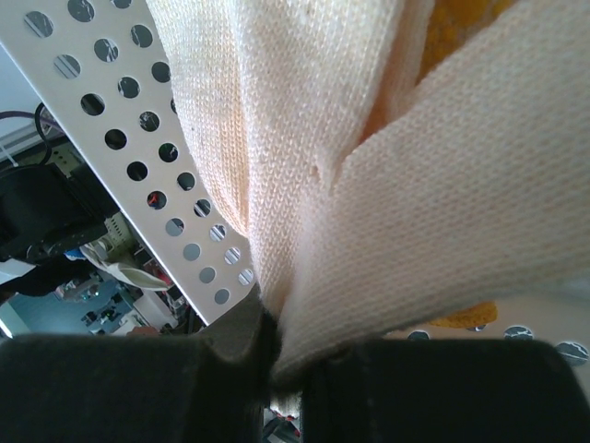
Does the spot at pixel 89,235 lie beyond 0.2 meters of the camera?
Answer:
yes
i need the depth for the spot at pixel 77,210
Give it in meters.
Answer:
Estimated at 0.351 meters.
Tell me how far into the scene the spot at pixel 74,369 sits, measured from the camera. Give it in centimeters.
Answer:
Close to 3.1 centimeters.
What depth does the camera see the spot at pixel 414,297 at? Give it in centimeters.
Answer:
5.9 centimeters from the camera.
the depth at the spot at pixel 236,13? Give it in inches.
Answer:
I'd estimate 3.1 inches.
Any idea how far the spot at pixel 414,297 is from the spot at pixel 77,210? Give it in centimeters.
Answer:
That's roughly 37.5 centimeters.
